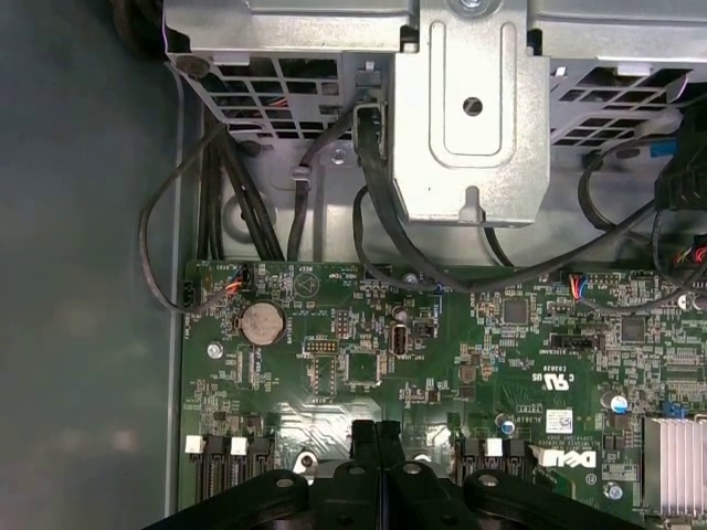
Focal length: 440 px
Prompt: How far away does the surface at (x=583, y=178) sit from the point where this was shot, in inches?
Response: 8.1 inches.

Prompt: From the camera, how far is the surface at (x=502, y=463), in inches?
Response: 7.8 inches.

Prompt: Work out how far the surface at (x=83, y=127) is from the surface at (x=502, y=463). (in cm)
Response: 21.1 centimetres.

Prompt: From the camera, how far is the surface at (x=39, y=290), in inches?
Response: 4.7 inches.

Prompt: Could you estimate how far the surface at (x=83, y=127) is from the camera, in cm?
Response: 13.7 centimetres.

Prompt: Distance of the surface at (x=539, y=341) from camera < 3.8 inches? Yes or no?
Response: No.

